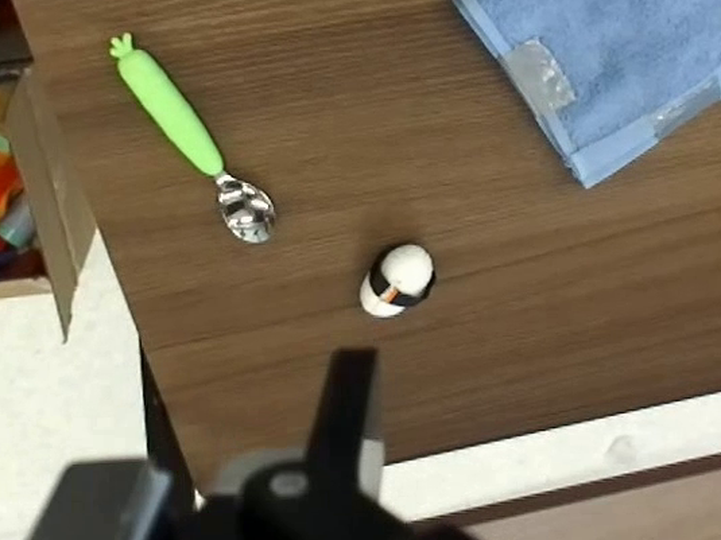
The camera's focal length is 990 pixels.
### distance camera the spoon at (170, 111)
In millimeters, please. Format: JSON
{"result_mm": 578}

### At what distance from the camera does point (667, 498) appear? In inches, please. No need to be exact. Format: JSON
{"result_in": 24}

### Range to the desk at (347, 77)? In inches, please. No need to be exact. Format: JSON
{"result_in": 24}

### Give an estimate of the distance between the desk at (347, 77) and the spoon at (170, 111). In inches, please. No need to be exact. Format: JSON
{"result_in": 4}

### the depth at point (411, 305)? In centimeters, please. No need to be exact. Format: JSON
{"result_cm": 66}

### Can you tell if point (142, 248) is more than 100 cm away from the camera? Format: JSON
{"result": false}

